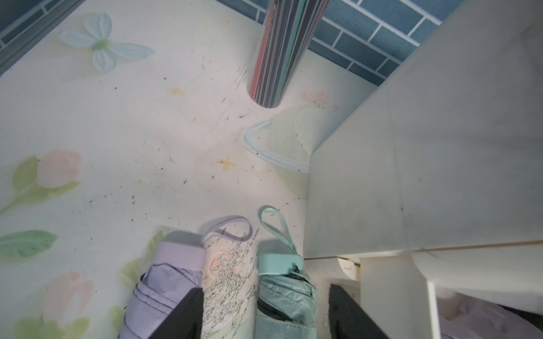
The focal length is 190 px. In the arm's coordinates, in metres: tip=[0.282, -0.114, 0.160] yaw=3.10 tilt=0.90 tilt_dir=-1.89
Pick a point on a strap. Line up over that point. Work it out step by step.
Strap: at (213, 232)
Going straight down, the gripper lands at: (224, 274)
Offset right in the picture ≈ -0.016 m
Offset up in the picture ≈ 0.045 m
Picture right, in the arm's axes = (cos(yaw), sin(yaw)) = (cos(3.10), sin(3.10)) = (-0.999, 0.042)
Picture up, in the arm's axes = (-sin(yaw), cos(yaw)) = (-0.042, -0.999)
Move = offset right · picture right + offset up · picture up = -0.016 · (-0.999, 0.042) + 0.045 · (-0.042, -0.999) = (0.014, -0.046) m
New position = tip + move = (0.282, -0.114) + (0.014, -0.046) = (0.296, -0.160) m
Length of the move = √(0.014² + (-0.046)²) = 0.048 m
Lined up already (within 0.02 m)? 0.048 ≥ 0.02, so no
